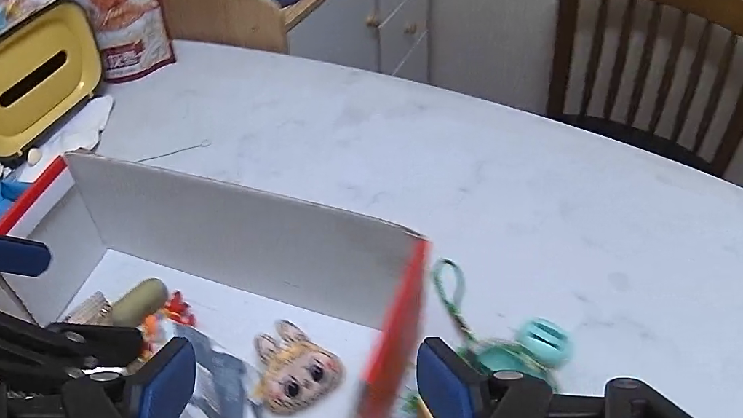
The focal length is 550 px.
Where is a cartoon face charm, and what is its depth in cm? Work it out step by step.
Pixel: (300, 373)
Endpoints: (255, 347), (322, 398)
Size in pixels = sqrt((322 - 255)^2 + (398 - 347)^2) = 84 px
True size: about 5.4 cm
Depth = focal length * true size / size in pixels = 550 * 5.4 / 84 = 35.4 cm
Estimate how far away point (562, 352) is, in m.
0.329
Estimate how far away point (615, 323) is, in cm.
35.3
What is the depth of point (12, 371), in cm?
14.7
